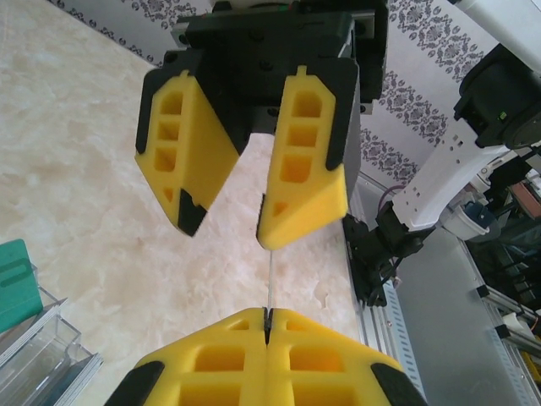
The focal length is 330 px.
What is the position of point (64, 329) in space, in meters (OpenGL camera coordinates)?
(-0.180, -0.111, -0.295)

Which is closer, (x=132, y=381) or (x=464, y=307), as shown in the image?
(x=132, y=381)

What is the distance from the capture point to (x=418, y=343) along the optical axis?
1.950ft

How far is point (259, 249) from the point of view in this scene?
0.502m

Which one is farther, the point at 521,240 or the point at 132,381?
the point at 521,240

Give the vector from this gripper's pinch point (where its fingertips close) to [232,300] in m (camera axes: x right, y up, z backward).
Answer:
(-0.042, -0.085, -0.325)

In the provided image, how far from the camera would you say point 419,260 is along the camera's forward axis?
79.3 centimetres

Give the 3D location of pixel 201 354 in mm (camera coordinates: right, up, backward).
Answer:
(-13, -31, -70)

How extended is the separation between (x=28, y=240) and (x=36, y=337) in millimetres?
96

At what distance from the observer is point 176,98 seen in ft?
0.455

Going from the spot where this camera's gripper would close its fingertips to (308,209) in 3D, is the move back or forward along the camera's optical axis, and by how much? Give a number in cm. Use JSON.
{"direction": "forward", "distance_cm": 2.3}

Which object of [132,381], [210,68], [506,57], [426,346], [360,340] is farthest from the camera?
[426,346]

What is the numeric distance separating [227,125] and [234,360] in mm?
118

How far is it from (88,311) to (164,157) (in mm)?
248

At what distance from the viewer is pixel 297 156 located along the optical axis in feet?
0.382

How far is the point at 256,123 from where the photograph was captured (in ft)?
0.604

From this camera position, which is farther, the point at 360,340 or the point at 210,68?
the point at 360,340

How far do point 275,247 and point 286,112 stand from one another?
0.049 meters

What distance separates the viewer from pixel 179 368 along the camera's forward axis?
0.061 m

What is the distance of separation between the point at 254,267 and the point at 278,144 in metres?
0.373

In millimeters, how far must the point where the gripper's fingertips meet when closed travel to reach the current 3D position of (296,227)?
40

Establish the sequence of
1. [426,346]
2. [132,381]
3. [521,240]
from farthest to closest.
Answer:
[521,240] > [426,346] > [132,381]

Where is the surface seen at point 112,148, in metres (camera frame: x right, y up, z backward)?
(-0.208, 0.078, -0.449)

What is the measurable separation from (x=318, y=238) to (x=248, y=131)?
44.0 centimetres

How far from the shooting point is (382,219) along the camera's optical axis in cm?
58.2

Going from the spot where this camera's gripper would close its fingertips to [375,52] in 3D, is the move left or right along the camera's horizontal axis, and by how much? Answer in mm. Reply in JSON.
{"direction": "right", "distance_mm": 46}

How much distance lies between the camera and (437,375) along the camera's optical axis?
1.880 ft
